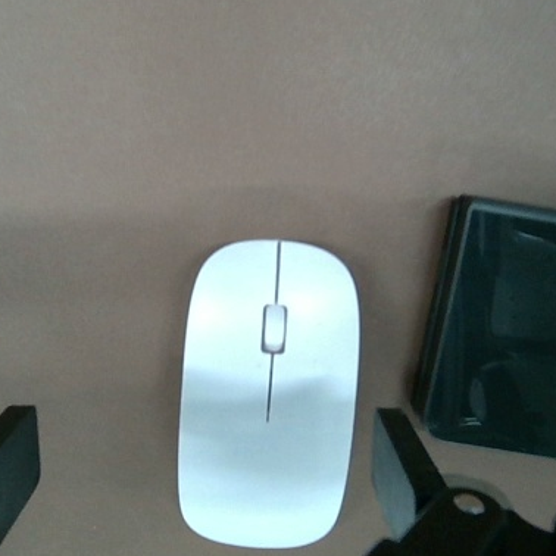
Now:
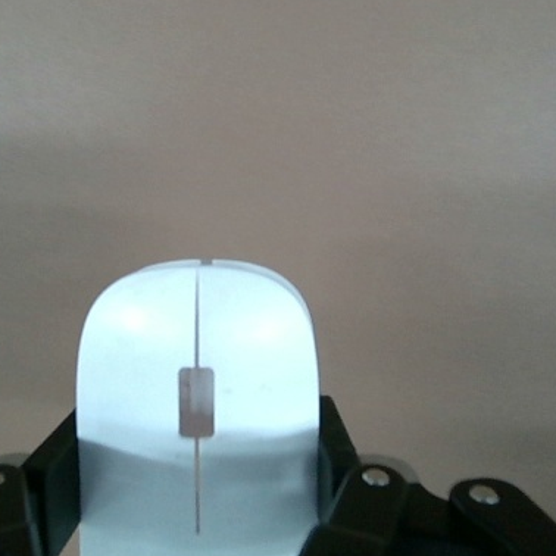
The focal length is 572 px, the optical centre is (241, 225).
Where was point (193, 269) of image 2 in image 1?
moved
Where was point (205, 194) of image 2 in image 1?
out of view
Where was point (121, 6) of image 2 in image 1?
out of view
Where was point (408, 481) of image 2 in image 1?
on the gripper
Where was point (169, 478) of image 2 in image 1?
moved
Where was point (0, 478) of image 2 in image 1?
on the gripper
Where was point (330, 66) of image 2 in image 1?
out of view
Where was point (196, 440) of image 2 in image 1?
moved
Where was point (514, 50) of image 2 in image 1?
out of view
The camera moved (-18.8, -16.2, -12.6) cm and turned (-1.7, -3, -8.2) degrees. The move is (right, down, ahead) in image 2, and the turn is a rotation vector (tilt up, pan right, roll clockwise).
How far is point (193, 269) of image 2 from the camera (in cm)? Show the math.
Match in image 1: it moved, so can't triangulate
Estimated depth ≈ 13.3 cm
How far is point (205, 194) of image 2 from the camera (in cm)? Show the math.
Match in image 1: out of view, so can't triangulate
Estimated depth ≈ 32.0 cm
